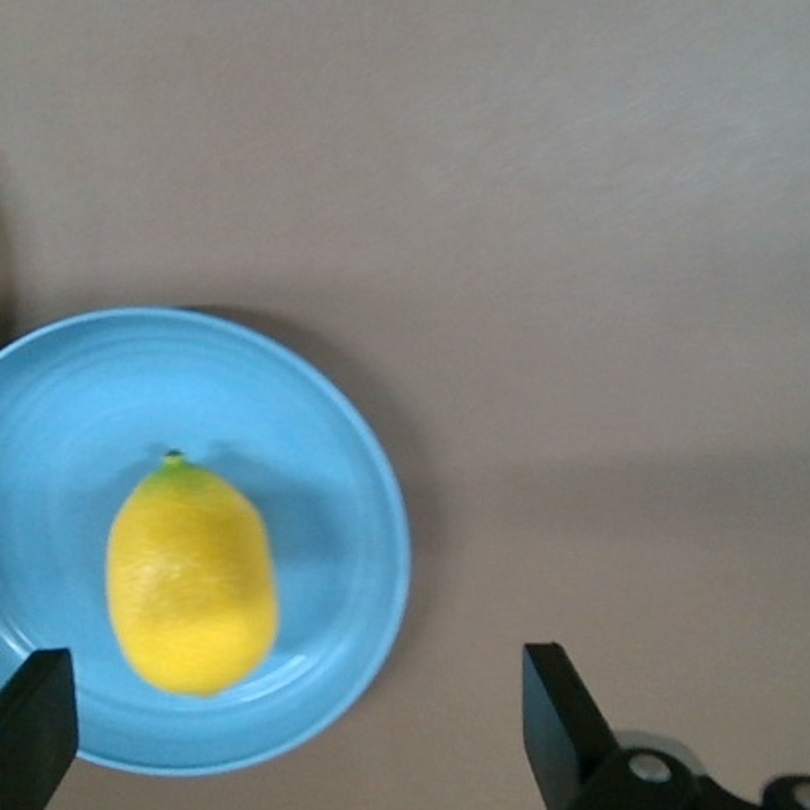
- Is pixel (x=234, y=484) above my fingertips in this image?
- Yep.
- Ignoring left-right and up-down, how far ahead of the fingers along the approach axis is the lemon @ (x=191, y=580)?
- Roughly 9.9 centimetres.
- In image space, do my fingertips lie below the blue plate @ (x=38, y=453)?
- Yep.
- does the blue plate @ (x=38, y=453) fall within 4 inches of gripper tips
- Nope.
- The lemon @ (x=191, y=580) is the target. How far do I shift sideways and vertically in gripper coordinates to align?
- 4.3 centimetres left, 2.2 centimetres down.
